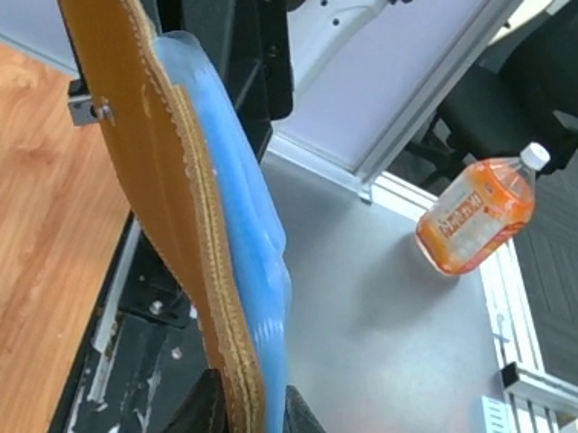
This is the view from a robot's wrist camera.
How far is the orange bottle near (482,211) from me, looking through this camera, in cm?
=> 84.2 centimeters.
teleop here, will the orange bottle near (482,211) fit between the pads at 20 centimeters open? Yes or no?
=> Yes.
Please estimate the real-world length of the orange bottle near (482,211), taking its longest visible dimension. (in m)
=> 0.203 meters.
